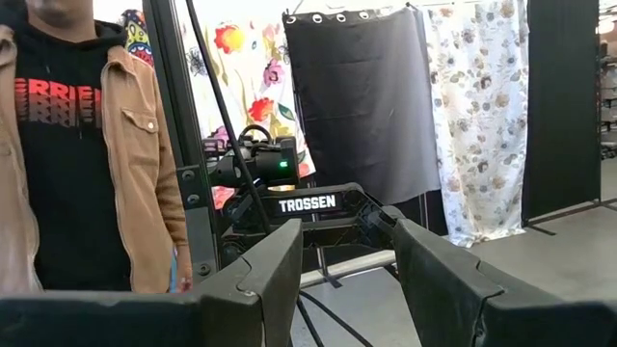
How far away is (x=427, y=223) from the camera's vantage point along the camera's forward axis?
2579 millimetres

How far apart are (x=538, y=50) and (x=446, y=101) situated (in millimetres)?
862

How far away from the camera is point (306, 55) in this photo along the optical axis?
2.01 meters

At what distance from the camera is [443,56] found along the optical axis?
7.586 ft

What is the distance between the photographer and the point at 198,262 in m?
0.26

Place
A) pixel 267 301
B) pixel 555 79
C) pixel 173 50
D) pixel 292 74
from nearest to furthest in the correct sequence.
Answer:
pixel 267 301
pixel 173 50
pixel 292 74
pixel 555 79

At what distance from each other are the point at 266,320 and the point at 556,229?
3.33 meters

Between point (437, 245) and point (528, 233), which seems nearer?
point (437, 245)

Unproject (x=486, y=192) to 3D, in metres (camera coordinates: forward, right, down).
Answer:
(2.608, 1.470, 0.132)

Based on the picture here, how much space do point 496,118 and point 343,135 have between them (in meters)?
1.30

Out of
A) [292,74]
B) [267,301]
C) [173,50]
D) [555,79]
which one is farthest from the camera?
[555,79]

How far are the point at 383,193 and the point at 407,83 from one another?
82.5 cm

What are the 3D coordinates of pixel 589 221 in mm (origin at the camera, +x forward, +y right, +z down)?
(2696, 2428, 390)

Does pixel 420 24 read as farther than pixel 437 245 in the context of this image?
Yes

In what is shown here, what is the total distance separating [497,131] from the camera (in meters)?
2.51

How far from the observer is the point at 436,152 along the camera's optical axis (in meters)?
2.44

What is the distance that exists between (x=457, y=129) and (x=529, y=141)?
0.69 m

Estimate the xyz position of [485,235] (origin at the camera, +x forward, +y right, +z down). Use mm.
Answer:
(2664, 1494, 508)

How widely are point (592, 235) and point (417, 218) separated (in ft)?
4.49

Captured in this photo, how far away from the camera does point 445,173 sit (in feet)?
8.11

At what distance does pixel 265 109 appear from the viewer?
1956 millimetres

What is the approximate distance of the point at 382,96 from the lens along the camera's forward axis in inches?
87.53
